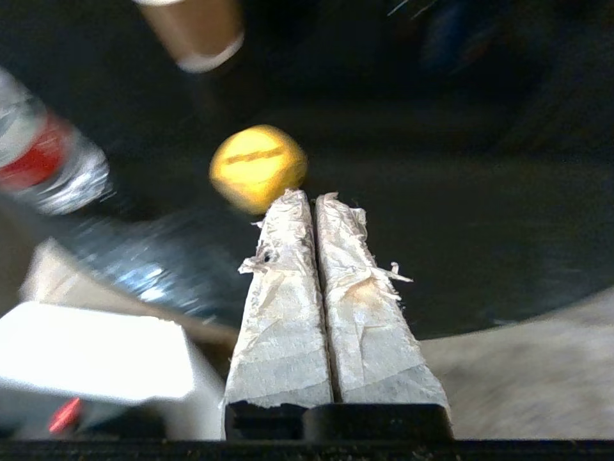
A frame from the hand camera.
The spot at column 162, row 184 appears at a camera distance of 14.8 in.
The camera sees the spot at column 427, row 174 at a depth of 14.3 in.
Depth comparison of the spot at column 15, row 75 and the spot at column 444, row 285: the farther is the spot at column 15, row 75.
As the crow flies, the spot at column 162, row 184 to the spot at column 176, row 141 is 1.9 in.
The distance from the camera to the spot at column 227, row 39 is 15.8 in.
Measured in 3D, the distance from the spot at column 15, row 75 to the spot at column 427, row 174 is 17.8 in.
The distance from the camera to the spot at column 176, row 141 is 15.4 in.
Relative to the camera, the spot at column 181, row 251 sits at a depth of 13.8 in.
